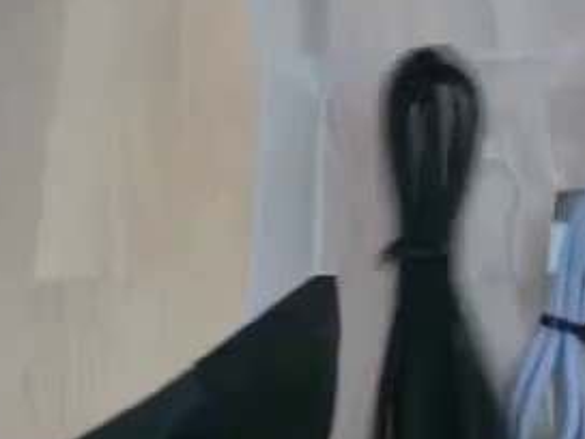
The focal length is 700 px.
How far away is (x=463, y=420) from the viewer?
0.188 m

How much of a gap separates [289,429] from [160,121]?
20.6cm

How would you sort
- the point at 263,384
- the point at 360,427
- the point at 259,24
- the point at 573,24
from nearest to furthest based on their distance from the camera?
1. the point at 263,384
2. the point at 360,427
3. the point at 573,24
4. the point at 259,24

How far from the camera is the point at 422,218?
0.702ft

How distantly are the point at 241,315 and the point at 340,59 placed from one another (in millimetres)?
99

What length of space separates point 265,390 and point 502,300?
0.161 m

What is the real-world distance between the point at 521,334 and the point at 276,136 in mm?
110

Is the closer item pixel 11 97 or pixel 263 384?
pixel 263 384

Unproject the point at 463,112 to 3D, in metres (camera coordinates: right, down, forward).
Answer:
(0.057, -0.035, 0.224)

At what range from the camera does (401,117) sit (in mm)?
230

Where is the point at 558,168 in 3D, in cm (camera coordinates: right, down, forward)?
(8.9, -1.7, 22.4)

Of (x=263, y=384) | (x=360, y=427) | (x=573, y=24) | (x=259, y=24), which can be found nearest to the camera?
(x=263, y=384)

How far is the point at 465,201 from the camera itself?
226 millimetres

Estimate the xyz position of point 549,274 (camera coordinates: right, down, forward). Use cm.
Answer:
(8.0, 1.7, 20.8)

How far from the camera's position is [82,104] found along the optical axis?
278mm

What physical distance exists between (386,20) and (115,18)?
0.108 m

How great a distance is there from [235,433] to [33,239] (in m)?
0.219

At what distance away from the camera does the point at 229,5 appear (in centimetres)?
27.7

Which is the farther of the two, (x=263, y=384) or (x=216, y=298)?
(x=216, y=298)

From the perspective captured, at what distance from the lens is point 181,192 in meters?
0.256

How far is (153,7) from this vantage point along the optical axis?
11.23 inches

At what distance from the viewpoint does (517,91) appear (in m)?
0.236

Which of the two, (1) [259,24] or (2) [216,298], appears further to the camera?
(1) [259,24]
